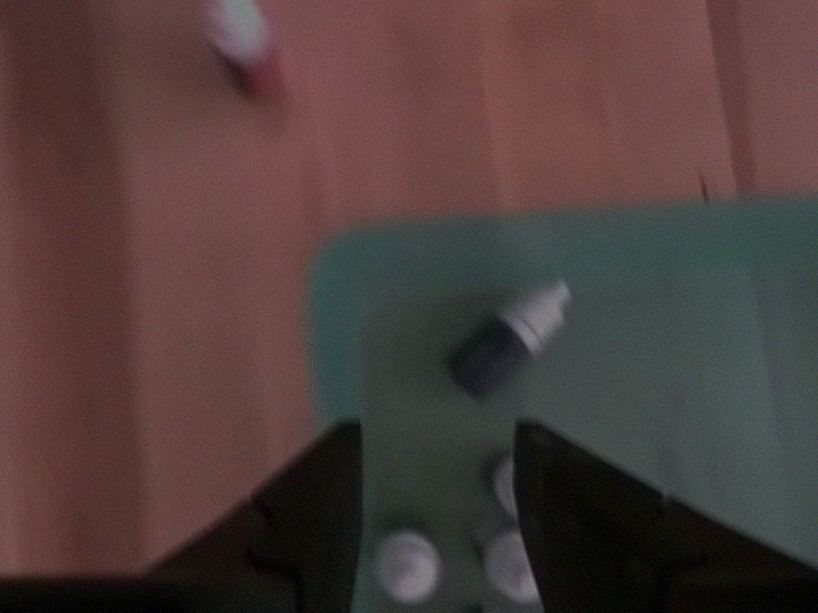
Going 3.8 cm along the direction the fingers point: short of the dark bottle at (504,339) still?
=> Yes
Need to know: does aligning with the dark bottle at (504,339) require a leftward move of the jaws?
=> No
